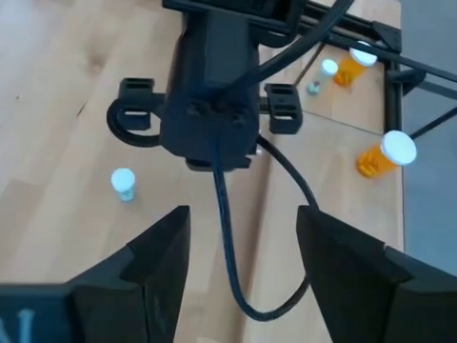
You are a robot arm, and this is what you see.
Which way must you shift to be aligned with the small bottle at (390,155): left or right?
Answer: right
Distance the end effector must still advance to draw even with the small bottle at (390,155), in cm? Just the number.
Answer: 27.2
